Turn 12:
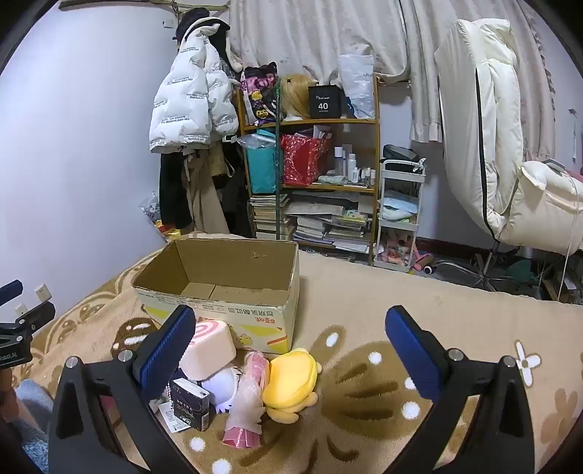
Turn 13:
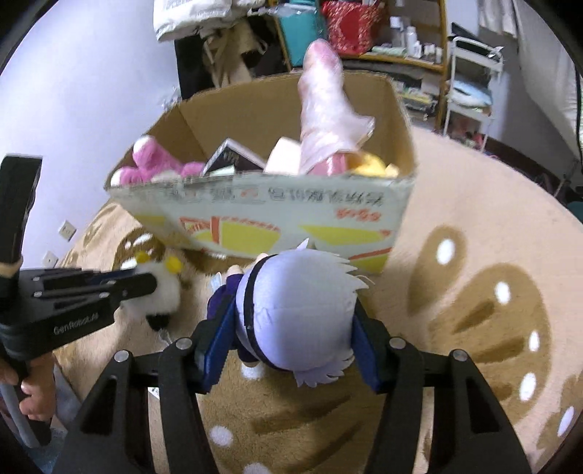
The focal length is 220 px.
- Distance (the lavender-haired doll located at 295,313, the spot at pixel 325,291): 2 cm
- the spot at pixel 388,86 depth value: 14 cm
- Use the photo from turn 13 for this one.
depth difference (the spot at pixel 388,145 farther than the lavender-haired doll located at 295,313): 9 cm
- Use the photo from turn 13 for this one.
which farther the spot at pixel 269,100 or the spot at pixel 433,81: The spot at pixel 433,81
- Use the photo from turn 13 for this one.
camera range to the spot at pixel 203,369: 7 cm
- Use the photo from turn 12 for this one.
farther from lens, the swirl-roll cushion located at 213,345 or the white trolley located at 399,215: The white trolley
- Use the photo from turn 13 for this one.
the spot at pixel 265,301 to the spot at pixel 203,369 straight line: 4 cm
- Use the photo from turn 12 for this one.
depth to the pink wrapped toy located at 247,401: 21 cm
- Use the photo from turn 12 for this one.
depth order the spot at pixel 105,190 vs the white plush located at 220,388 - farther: The spot at pixel 105,190
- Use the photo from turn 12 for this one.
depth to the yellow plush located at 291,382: 22 cm
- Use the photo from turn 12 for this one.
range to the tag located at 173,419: 20 cm
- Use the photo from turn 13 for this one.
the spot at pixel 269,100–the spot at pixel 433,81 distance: 86 cm
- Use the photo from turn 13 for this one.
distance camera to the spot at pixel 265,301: 10 cm
